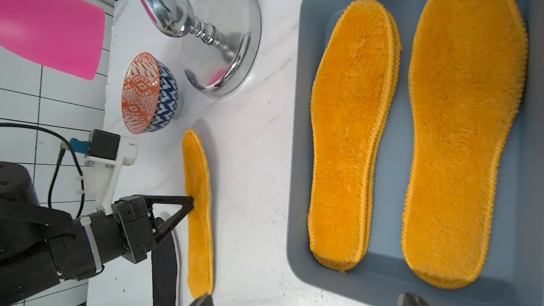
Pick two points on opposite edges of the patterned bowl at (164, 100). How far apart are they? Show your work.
True size ≈ 12.0 cm
Edge pixels: (136, 57), (158, 129)
Apparent size = √((158 − 136)² + (129 − 57)²) = 75 px
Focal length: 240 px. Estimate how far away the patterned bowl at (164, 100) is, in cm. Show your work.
Depth = focal length × true size / apparent size = 240 × 12.0 / 75 = 38.4 cm
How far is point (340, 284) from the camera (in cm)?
22.0
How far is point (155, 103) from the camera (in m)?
0.350
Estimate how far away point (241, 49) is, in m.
0.317
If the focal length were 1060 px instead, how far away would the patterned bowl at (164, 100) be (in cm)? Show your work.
Depth = focal length × true size / apparent size = 1060 × 12.0 / 75 = 169.6 cm
